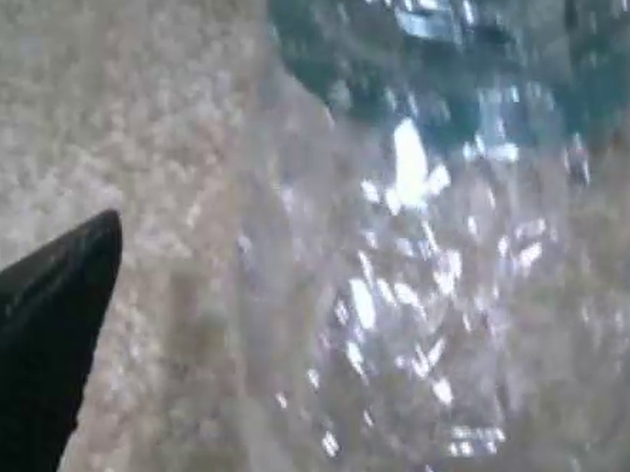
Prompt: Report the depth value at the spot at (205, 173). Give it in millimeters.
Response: about 145 millimeters

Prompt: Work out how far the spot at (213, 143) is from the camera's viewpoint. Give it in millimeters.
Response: about 146 millimeters

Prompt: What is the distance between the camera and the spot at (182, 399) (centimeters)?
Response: about 13.3 centimeters

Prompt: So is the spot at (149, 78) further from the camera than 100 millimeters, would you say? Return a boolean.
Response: true

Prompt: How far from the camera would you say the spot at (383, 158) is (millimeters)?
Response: about 99 millimeters

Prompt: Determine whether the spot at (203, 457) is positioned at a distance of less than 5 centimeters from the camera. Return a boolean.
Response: false

